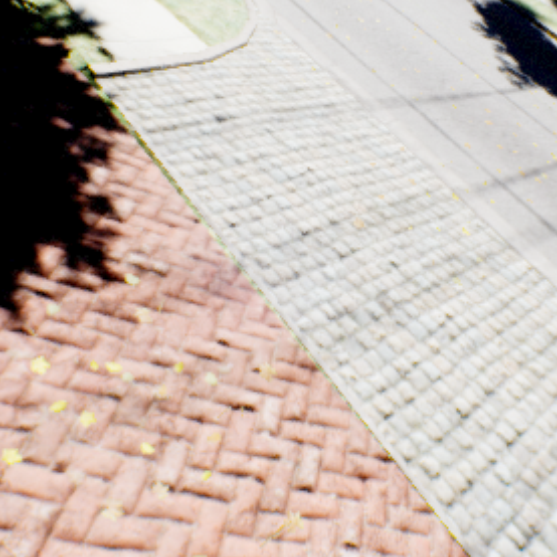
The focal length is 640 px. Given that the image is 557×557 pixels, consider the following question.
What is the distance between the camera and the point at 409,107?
29.1 feet

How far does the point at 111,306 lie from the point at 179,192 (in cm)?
175

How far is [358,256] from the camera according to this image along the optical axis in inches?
246

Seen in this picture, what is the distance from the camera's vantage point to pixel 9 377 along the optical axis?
4065 mm

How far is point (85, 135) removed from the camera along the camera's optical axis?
236 inches

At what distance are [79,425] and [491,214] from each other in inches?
213

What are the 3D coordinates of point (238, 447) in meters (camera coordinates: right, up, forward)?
(-0.22, -1.00, 4.44)

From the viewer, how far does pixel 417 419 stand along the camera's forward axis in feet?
17.2

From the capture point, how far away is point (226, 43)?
8090 millimetres

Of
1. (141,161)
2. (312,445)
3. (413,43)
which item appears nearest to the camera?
(312,445)

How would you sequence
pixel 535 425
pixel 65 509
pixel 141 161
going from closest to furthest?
pixel 65 509, pixel 535 425, pixel 141 161

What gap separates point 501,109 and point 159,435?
8.19 metres

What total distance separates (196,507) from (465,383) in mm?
2608

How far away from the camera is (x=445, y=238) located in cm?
692

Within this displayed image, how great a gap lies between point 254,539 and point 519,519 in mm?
2092

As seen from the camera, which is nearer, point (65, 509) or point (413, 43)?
point (65, 509)

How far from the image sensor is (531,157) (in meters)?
9.20

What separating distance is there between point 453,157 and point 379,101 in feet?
4.35

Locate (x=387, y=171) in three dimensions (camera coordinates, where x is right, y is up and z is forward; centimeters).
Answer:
(130, 127, 746)

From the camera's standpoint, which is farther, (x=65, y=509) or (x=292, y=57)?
(x=292, y=57)

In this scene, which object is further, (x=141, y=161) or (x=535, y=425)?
(x=141, y=161)

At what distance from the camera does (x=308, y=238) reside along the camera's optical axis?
6191 mm

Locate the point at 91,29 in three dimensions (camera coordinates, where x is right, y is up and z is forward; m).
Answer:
(-2.13, 2.87, 7.22)
